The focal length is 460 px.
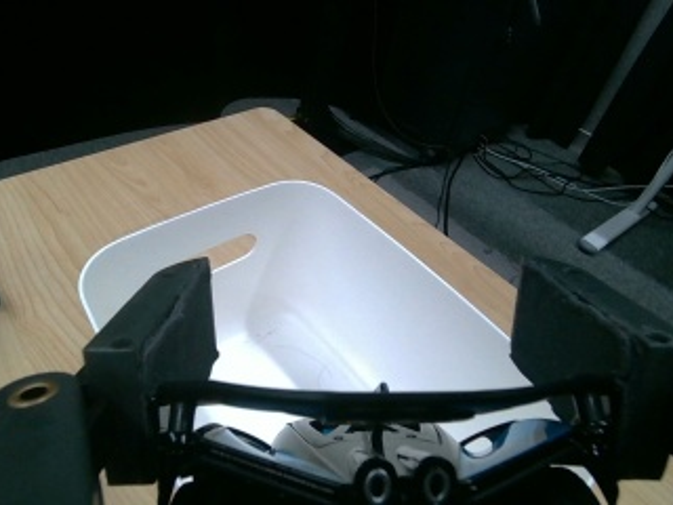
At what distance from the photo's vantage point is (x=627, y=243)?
1692mm

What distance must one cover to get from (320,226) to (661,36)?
6.094ft

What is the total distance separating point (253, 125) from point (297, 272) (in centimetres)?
35.0

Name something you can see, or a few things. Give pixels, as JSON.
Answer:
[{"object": "small white toy car", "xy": [343, 447]}]

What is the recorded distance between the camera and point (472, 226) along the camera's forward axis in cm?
164.0

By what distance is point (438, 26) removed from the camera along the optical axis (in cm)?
151.8

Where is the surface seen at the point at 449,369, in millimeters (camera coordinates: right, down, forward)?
(76, 79, 311)

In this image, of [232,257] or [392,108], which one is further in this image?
[392,108]

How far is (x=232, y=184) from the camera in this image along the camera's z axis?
22.08 inches

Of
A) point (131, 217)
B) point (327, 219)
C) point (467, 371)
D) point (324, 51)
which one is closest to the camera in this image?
point (467, 371)

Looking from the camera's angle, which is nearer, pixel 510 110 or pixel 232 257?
pixel 232 257

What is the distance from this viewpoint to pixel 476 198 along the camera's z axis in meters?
1.756

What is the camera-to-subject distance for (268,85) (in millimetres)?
1717

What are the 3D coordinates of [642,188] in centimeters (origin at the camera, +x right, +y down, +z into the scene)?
(125.0, -26.3, 188.8)

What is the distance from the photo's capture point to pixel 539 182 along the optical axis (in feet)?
6.223

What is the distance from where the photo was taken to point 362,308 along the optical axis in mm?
360

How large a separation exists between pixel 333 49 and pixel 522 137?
1056mm

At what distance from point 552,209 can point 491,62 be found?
23.68 inches
